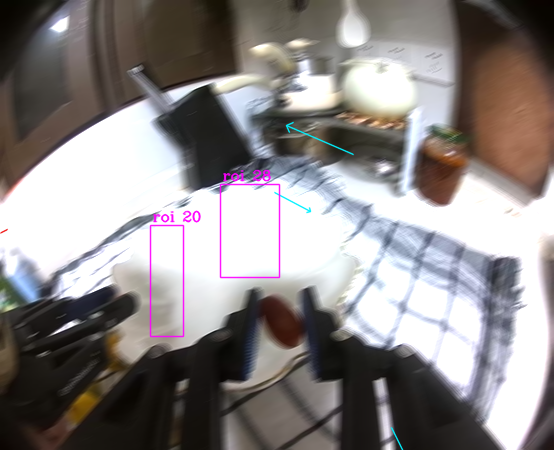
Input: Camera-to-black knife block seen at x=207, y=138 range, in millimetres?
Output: 387 millimetres.
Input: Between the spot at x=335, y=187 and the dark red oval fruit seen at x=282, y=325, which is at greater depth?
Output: The spot at x=335, y=187.
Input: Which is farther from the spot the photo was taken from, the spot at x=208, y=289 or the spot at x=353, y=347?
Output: The spot at x=208, y=289.
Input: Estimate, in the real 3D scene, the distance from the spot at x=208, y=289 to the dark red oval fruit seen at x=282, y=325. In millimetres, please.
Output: 175 millimetres.
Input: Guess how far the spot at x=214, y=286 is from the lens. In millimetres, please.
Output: 257 millimetres.
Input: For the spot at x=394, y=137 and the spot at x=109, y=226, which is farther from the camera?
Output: The spot at x=109, y=226.
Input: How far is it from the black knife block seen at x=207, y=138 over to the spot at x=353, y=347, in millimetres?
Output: 439 millimetres.
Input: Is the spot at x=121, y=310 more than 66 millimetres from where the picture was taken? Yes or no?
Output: Yes.
